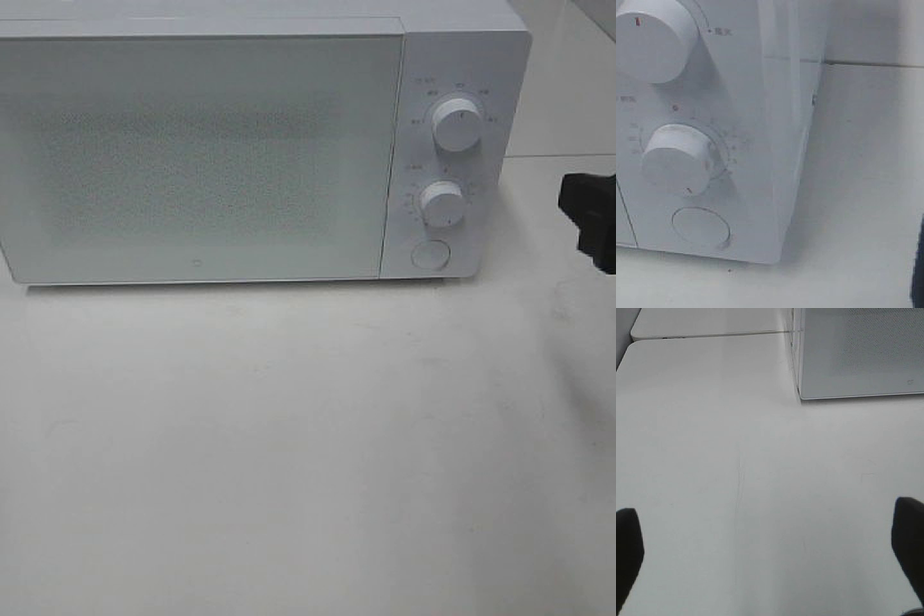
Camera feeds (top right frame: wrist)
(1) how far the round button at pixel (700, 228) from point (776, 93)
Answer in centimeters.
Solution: Estimated: 10 centimeters.
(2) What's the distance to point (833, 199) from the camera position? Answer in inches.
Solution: 16 inches.
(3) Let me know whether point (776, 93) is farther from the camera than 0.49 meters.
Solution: No.
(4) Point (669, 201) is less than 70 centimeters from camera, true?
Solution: Yes.
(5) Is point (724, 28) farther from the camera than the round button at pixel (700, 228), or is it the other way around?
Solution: The round button at pixel (700, 228) is further away.
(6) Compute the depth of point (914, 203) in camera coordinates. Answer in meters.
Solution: That's 0.40 meters.
